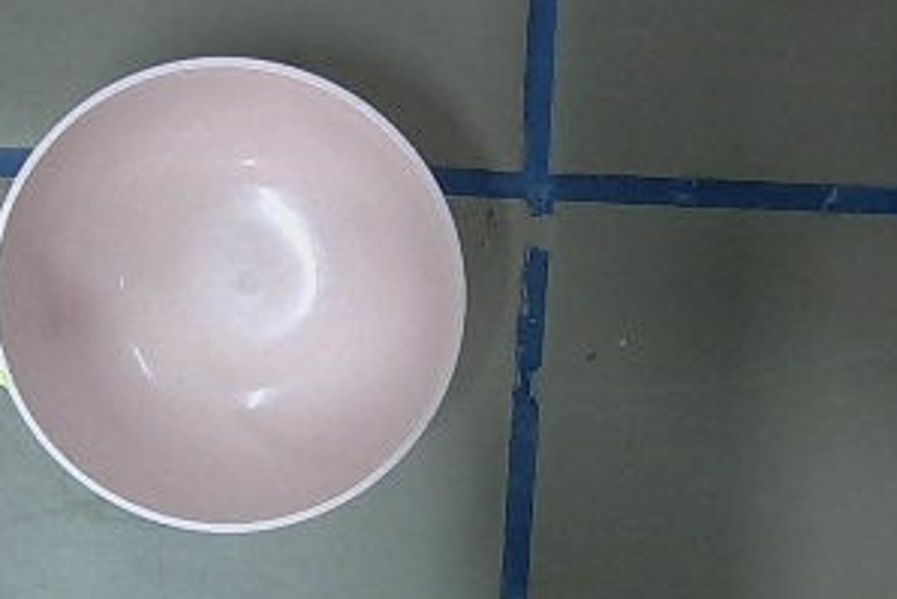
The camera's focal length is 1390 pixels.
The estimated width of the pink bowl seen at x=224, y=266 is 15.0 cm.
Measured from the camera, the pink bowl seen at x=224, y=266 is 49.5 cm away.
